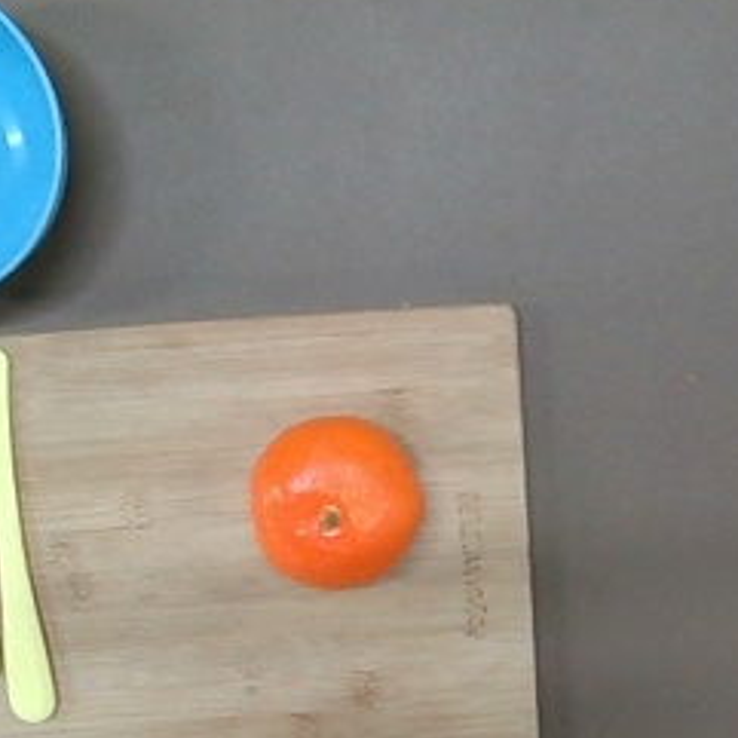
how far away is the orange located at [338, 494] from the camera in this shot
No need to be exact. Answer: Around 49 centimeters.
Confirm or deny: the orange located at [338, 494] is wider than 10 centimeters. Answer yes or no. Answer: No
